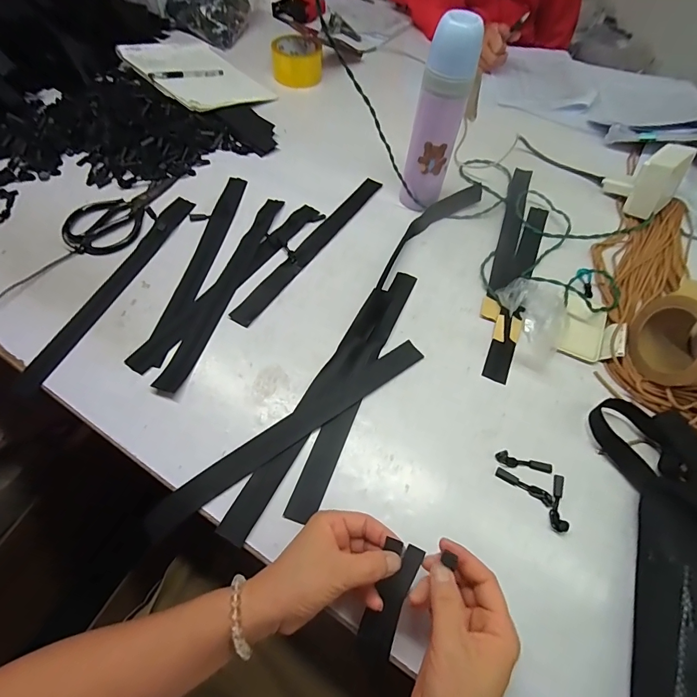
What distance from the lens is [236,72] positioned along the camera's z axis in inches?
31.98

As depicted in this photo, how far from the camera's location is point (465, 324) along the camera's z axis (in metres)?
0.53

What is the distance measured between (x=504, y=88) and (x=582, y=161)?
0.864 feet

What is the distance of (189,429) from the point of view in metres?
0.43

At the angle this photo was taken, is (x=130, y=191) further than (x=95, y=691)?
Yes

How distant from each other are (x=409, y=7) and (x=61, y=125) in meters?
0.84

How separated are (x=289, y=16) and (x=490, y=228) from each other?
0.81m

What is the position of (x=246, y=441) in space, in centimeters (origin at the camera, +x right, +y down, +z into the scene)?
(-11.0, 10.1, 42.8)

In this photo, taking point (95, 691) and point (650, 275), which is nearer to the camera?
point (95, 691)

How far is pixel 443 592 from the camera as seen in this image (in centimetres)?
30.4

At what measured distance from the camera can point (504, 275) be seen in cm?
57.3

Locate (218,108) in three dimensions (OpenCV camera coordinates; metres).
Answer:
(-0.238, -0.441, 0.726)

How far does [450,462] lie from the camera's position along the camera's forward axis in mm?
436

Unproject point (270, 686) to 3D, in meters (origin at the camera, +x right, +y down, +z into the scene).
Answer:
(-0.078, 0.338, 0.396)

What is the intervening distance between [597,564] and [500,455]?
133mm

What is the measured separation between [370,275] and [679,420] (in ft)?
1.31

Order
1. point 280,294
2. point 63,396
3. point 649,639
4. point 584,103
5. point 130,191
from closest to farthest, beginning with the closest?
point 649,639 → point 63,396 → point 280,294 → point 130,191 → point 584,103

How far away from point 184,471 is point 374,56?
962mm

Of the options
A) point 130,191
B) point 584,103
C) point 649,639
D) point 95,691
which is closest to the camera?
point 95,691

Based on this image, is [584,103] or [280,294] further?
[584,103]

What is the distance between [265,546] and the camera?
380mm

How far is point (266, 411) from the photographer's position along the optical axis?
0.45 metres

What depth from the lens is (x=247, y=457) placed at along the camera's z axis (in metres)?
0.42
